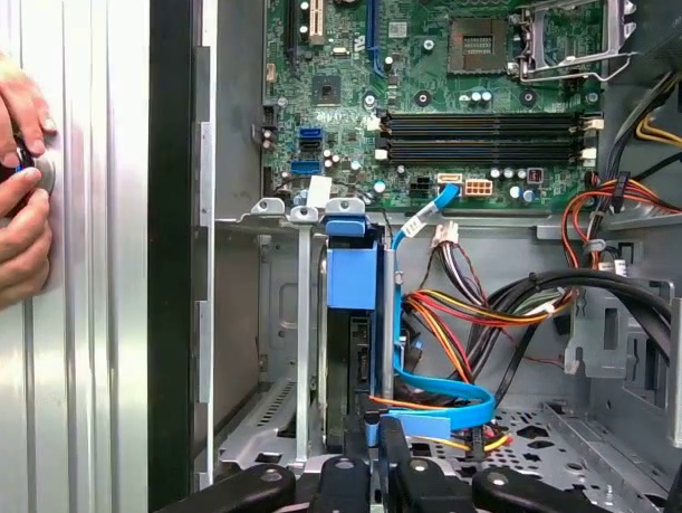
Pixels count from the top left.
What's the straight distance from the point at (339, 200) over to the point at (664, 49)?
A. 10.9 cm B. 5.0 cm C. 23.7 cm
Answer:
C
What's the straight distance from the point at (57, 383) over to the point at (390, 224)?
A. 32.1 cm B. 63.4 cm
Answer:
A
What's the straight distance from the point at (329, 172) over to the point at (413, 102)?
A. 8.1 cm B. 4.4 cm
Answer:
A
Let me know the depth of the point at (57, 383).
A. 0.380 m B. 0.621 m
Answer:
A
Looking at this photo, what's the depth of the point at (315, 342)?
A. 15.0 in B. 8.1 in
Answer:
B
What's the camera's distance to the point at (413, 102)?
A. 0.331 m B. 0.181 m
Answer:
A
